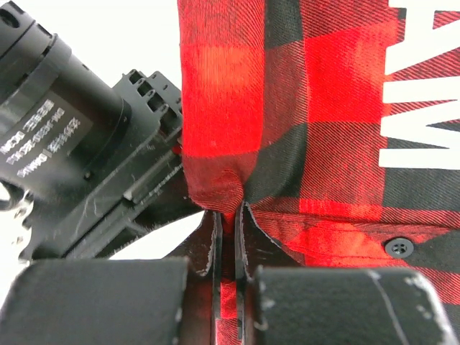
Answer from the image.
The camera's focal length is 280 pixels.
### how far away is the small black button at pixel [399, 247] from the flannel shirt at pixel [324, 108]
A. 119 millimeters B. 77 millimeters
B

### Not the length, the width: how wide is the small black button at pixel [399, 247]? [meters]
0.013 meters

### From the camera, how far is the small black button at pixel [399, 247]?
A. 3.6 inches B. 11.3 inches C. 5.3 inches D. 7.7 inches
C

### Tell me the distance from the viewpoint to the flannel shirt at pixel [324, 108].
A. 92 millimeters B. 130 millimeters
B

